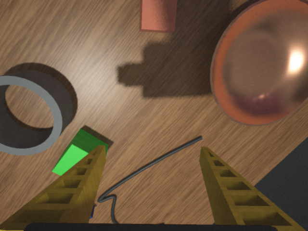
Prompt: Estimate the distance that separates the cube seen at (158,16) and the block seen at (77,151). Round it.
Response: About 18 cm

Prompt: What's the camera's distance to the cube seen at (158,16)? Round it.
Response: About 20 cm

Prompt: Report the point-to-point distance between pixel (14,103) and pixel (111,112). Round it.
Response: About 13 cm

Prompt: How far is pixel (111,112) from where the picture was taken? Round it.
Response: About 27 cm

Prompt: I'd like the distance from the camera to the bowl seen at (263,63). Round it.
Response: About 27 cm

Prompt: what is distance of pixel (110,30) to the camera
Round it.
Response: About 24 cm

